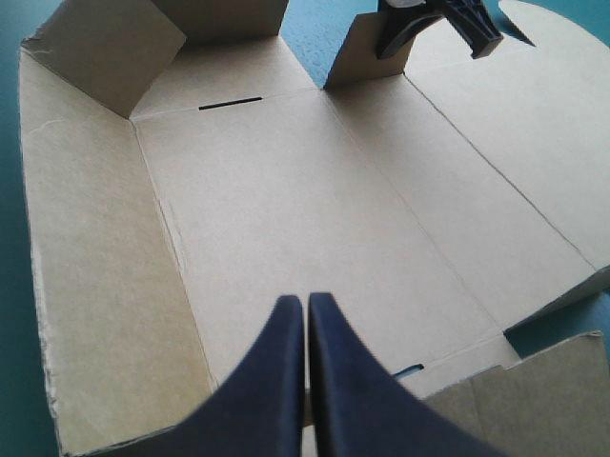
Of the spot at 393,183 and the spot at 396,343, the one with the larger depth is the spot at 393,183.
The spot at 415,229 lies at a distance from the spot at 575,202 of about 14 cm.
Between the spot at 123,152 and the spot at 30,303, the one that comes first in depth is the spot at 30,303.
